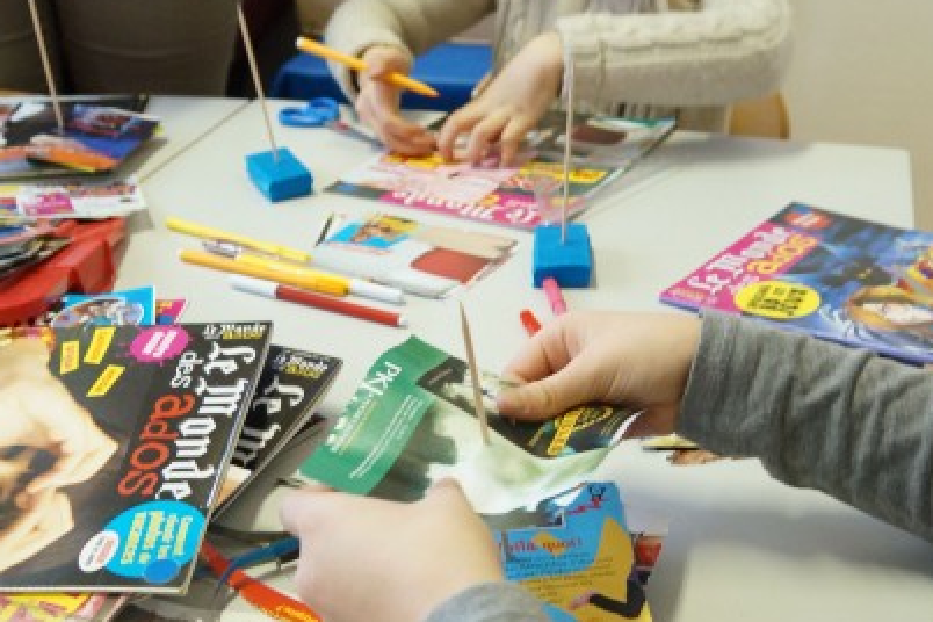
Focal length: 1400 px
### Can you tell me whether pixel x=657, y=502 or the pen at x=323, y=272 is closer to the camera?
Pixel x=657, y=502.

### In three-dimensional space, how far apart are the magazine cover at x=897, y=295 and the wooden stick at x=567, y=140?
26.8 centimeters.

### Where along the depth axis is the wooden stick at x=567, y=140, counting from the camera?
103.2 centimeters.

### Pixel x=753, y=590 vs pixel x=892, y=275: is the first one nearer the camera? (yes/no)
Yes.

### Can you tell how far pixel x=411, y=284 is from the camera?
95.4 centimeters.

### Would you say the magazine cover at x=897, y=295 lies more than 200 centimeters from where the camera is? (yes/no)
No.

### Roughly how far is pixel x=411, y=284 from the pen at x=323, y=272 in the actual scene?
6.5 centimeters.

